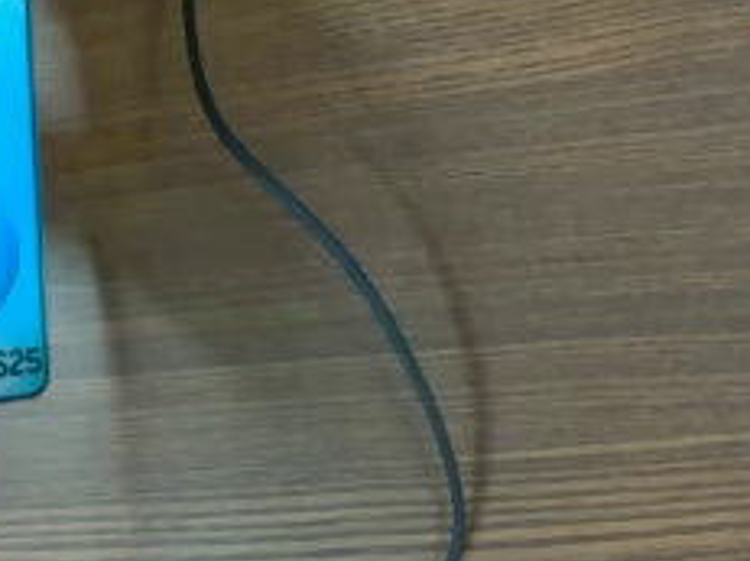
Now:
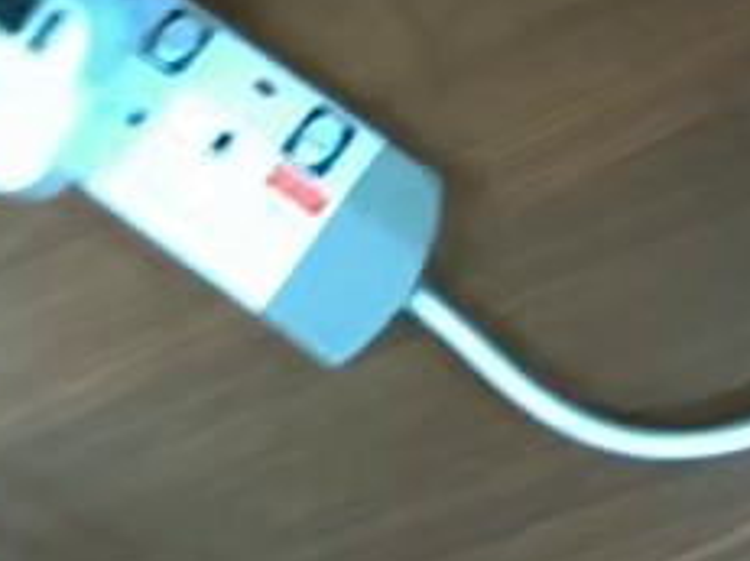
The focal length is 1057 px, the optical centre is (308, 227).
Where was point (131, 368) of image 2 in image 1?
[630, 46]
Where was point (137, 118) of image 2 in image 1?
out of view
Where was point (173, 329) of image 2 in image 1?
[686, 19]
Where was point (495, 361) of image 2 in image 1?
out of view
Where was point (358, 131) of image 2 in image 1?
out of view
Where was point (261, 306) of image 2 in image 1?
out of view
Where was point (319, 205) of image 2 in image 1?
out of view
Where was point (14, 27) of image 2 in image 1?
out of view
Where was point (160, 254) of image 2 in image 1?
out of view
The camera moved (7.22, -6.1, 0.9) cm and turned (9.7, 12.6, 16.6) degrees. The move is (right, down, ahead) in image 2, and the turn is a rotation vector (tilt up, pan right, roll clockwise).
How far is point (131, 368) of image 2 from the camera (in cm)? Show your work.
Same point in image 1: (630, 46)
Lens distortion: small
Without the rotation = (630, 46) rotated by (-9.7, -12.6, -16.6) degrees = (351, 181)
Parallax in x = 351 - 131 = 220 px
Pixels from centre = 351 - 308 = 43 px
Depth = (focal length * move right - pixels from centre * move ahead) / parallax = (1057 * 7.22 - 43 * 0.9) / 220 = (7631.54 - 38.7) / 220 = 7592.84 / 220 = 34.5 cm
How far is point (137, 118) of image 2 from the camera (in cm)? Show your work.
Same point in image 1: out of view, so can't triangulate
Depth by eye ~ 31.8 cm
